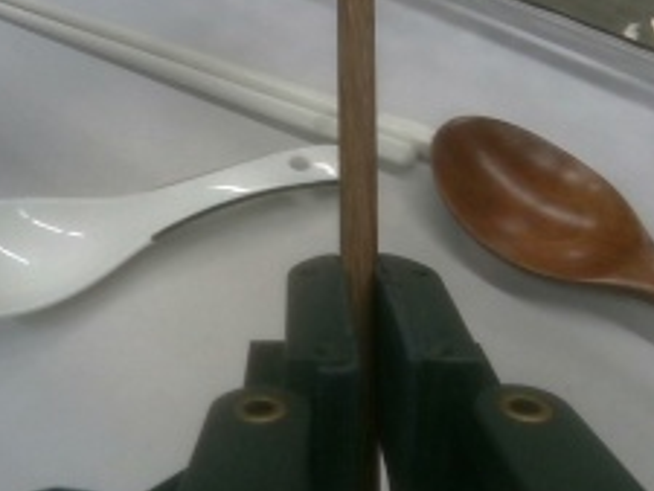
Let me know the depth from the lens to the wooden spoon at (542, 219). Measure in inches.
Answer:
6.8 inches
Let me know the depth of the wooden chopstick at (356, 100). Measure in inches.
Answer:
3.6 inches
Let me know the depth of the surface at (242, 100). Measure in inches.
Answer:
9.0 inches
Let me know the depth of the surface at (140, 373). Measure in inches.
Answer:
6.9 inches
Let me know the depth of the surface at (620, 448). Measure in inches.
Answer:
6.1 inches
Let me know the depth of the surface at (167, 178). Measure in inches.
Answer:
8.3 inches
